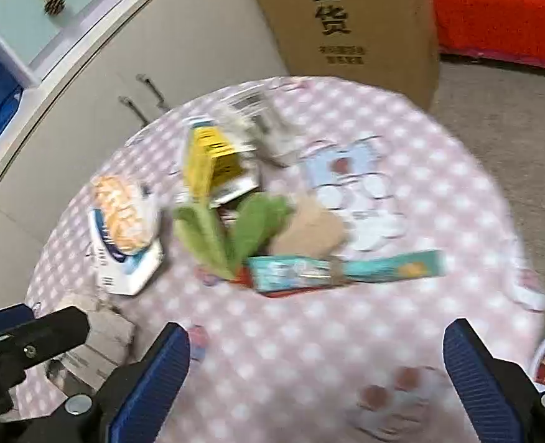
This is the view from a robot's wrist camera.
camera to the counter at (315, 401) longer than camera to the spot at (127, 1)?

No.

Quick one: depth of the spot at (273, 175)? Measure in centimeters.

That's 37 centimeters.

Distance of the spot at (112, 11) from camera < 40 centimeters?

No.

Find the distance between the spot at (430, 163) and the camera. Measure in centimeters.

Looks like 31 centimeters.

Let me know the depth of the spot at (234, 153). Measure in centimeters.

It's roughly 31 centimeters from the lens.

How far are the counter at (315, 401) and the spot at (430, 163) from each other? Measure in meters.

0.22 meters

